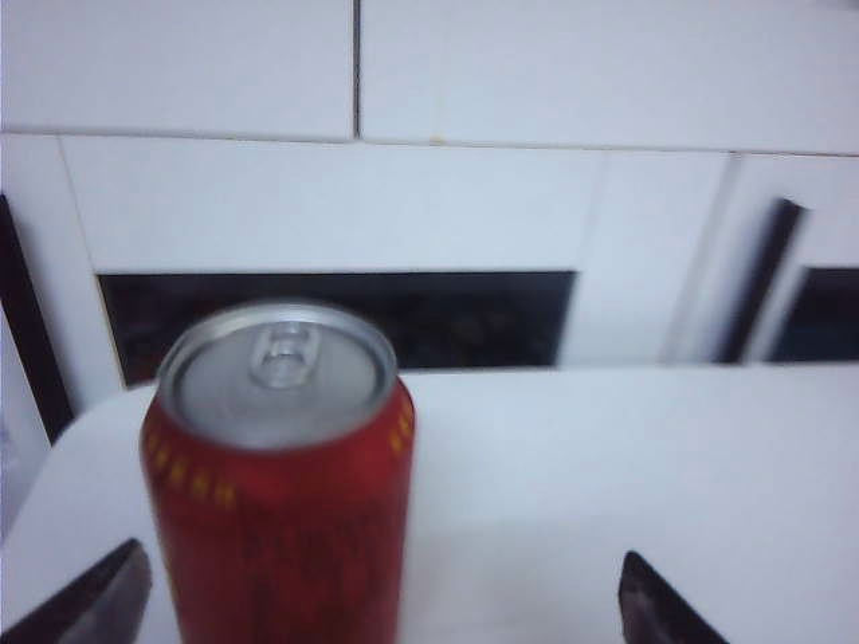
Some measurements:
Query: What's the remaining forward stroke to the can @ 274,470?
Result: around 2.2 centimetres
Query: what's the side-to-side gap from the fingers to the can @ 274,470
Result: left 2.3 centimetres
